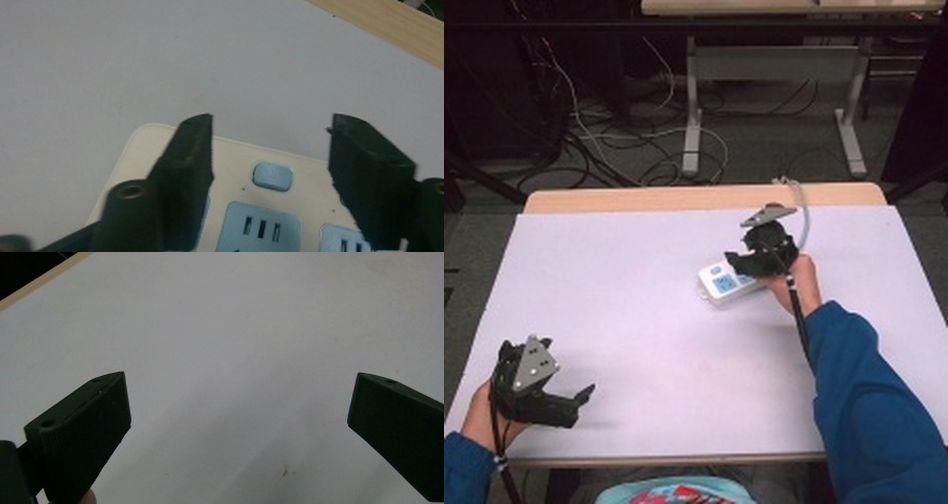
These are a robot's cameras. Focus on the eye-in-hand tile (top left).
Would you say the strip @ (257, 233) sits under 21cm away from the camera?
yes
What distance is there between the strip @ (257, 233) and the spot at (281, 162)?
3.7cm
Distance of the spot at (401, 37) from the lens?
27.2cm
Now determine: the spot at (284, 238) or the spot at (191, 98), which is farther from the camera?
the spot at (191, 98)
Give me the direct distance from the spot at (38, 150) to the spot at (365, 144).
18.3cm
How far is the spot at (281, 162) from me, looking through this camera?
15.0cm
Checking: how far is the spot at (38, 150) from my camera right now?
18.9cm
